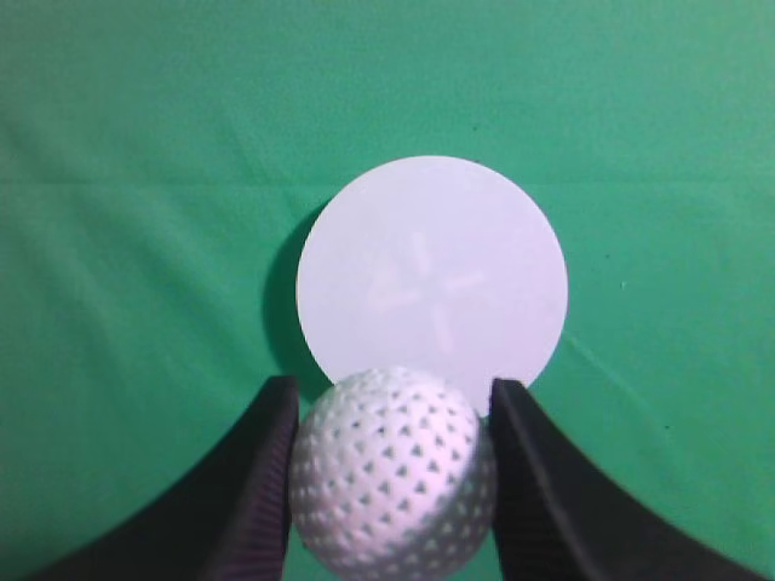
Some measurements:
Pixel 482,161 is 0.0 centimeters above the table.
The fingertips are 15.0 centimeters off the table.
